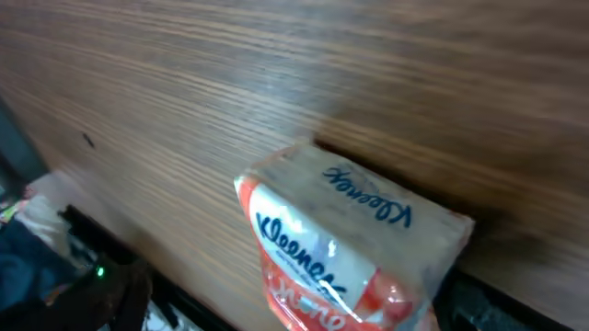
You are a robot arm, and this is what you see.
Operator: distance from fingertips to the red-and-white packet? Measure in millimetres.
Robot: 37 mm
